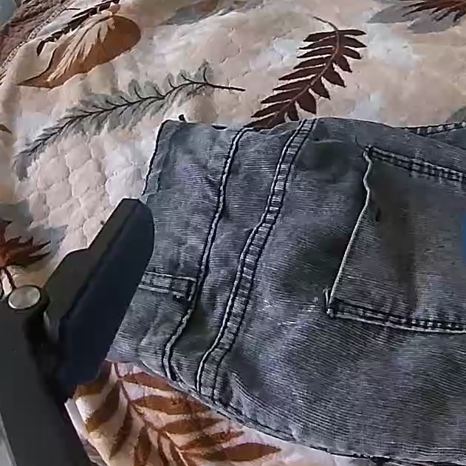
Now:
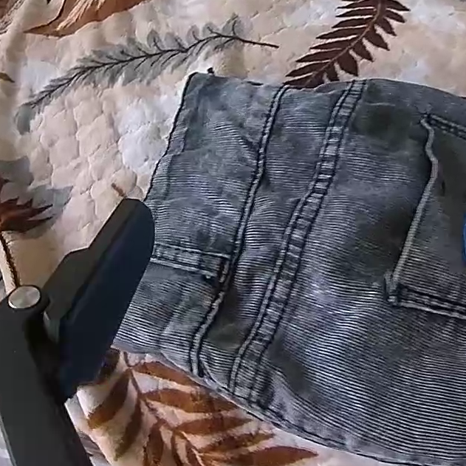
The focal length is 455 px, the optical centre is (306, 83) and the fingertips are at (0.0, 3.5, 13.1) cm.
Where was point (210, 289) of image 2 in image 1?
[180, 306]
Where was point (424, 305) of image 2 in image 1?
[359, 316]
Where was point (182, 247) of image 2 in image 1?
[156, 273]
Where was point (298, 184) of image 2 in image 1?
[252, 216]
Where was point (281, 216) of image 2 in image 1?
[237, 244]
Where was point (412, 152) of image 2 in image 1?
[352, 183]
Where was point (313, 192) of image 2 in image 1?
[264, 222]
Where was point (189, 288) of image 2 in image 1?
[162, 306]
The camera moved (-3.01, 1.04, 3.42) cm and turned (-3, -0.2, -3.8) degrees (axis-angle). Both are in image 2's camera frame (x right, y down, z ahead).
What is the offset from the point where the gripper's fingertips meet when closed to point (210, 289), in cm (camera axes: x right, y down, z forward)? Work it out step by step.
Same point in image 1: (180, 306)
Lens distortion: too large to triangulate
Estimated depth ≈ 18.4 cm
Right of the camera ≈ -4.3 cm
Down from the camera ≈ 9.1 cm
From the fingertips = (right, down, depth) − fingertips = (-4.3, 9.1, 18.4) − (0.0, 3.5, 13.1) = (-4.3, 5.6, 5.3) cm
Between the fingers? no
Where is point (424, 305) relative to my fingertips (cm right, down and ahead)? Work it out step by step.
Same point in image 1: (359, 316)
Lens distortion: too large to triangulate
Estimated depth ≈ 17.0 cm
Right of the camera ≈ 4.9 cm
Down from the camera ≈ 9.3 cm
From the fingertips = (right, down, depth) − fingertips = (4.9, 9.3, 17.0) − (0.0, 3.5, 13.1) = (4.9, 5.8, 3.9) cm
Between the fingers? no
